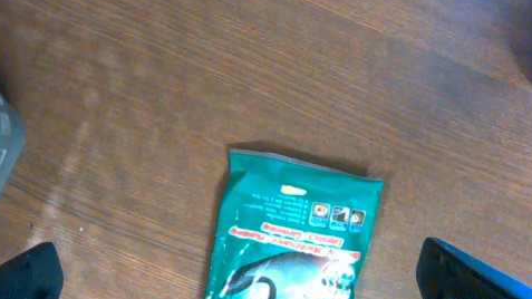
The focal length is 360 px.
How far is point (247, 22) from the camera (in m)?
0.350
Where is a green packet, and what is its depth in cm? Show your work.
Position in the image: (299, 206)
Opposite edges: (215, 239), (361, 265)
Span in the image = √((361 - 215)² + (265 - 239)²) = 148 px
True span ≈ 12.9 cm
Distance = focal length · true span / span in the image = 360 · 12.9 / 148 = 31.4 cm
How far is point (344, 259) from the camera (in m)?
0.310
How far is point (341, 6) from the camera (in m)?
0.356
